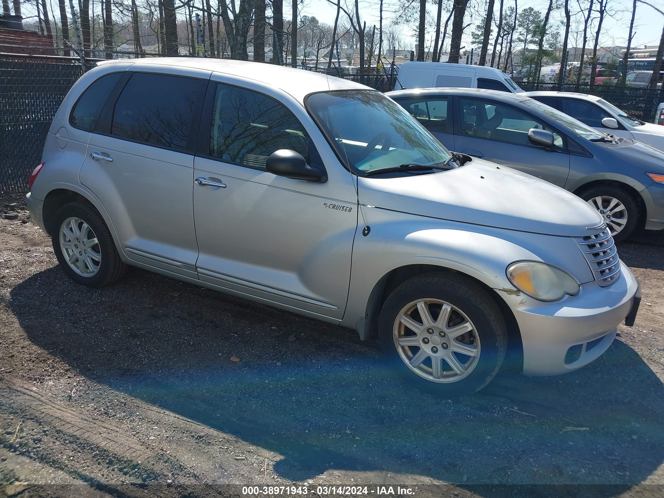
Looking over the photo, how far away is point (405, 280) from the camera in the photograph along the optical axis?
3.47m

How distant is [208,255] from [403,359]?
1.64 m

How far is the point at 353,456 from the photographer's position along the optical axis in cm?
296

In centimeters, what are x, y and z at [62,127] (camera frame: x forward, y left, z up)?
(470, 231, 104)

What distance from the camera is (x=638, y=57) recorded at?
199ft

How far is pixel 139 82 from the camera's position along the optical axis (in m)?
4.42

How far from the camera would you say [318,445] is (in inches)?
119

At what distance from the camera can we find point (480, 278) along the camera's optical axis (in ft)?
10.2

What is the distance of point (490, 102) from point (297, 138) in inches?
165

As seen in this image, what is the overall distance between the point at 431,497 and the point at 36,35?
775 inches

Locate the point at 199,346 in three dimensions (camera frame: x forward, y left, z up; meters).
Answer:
(4.06, 0.98, -0.72)

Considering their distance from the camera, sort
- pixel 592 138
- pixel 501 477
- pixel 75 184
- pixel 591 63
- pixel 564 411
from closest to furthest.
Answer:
pixel 501 477
pixel 564 411
pixel 75 184
pixel 592 138
pixel 591 63

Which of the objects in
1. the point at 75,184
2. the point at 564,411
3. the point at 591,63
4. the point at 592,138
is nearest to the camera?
the point at 564,411

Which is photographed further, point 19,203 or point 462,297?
point 19,203

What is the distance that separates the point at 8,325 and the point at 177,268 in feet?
4.52

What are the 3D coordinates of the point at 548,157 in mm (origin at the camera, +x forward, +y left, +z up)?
(6805, -2681, 1138)

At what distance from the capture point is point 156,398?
11.2ft

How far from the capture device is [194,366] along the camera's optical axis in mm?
3791

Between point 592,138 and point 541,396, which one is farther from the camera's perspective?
point 592,138

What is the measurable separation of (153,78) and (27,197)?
1730 millimetres

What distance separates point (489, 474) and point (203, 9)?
11344 mm

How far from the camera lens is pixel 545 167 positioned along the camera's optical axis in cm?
681
